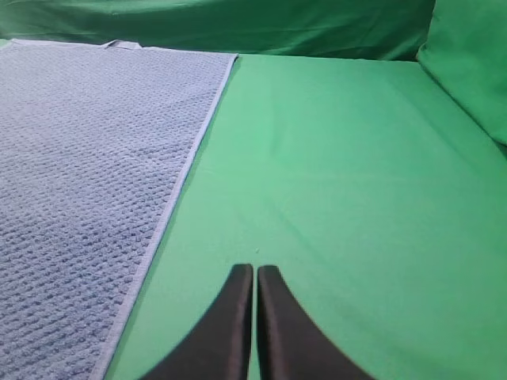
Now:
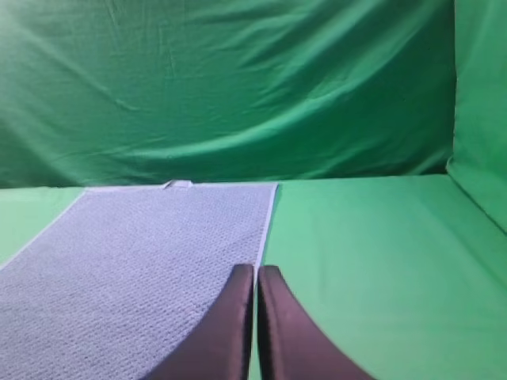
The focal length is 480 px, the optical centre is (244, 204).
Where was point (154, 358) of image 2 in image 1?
[76, 193]
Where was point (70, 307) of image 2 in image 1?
out of view
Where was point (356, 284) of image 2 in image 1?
[313, 146]
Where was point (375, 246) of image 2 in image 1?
[337, 115]
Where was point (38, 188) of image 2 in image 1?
out of view
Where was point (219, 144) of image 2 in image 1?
[173, 1]
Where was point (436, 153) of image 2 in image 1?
[410, 38]
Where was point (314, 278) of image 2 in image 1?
[269, 138]
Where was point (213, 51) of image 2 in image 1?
out of view
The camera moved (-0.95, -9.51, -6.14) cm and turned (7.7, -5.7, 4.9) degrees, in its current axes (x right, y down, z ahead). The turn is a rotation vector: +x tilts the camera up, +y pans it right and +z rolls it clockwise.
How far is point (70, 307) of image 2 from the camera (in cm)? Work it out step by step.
Match in image 1: out of view, so can't triangulate
Depth by eye ~ 56.9 cm
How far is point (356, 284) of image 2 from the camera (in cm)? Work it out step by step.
Match in image 1: (313, 146)
Lens distortion: small
With the camera's turn undone = (313, 146) rotated by (-7.7, 5.7, -4.9) degrees = (359, 202)
Shift in y = 202 - 284 = -82 px
Pixels from centre = 202 - 204 = -2 px
Depth = (focal length * move down - pixels from centre * move ahead) / shift = (480 * (-9.51) - (-2) * (-6.14)) / (-82) = (-4564.8 - 12.28) / (-82) = -4577.08 / (-82) = 55.8 cm
